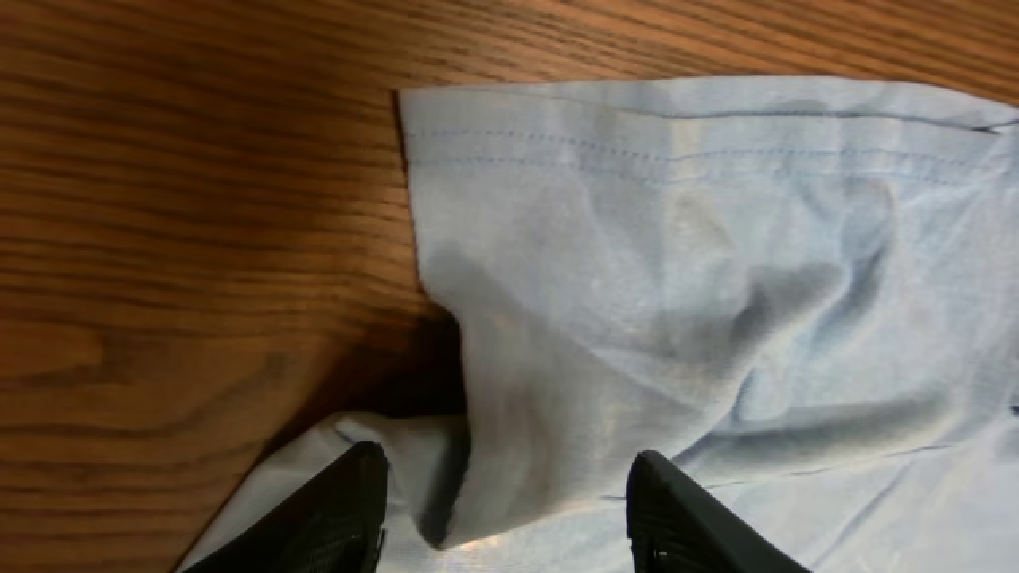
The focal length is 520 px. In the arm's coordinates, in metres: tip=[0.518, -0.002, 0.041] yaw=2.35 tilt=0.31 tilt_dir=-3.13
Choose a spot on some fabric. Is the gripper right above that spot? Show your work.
Fabric: at (720, 245)
Where the gripper would land: (473, 382)
Error right in the picture ≈ 0.070 m
Error up in the picture ≈ 0.034 m
Picture right, in the arm's axes = (cos(yaw), sin(yaw)) = (cos(2.35), sin(2.35)) = (-0.703, 0.711)
Picture up, in the arm's axes = (-sin(yaw), cos(yaw)) = (-0.711, -0.703)
Move = error right × picture right + error up × picture up = 0.070 × (-0.703, 0.711) + 0.034 × (-0.711, -0.703) = (-0.073, 0.026) m
New position = tip + move = (0.518, -0.002) + (-0.073, 0.026) = (0.445, 0.024) m
Distance to move = √((-0.073)² + 0.026²) = 0.077 m
Lined up (within 0.02 m)? 0.077 ≥ 0.02, so no
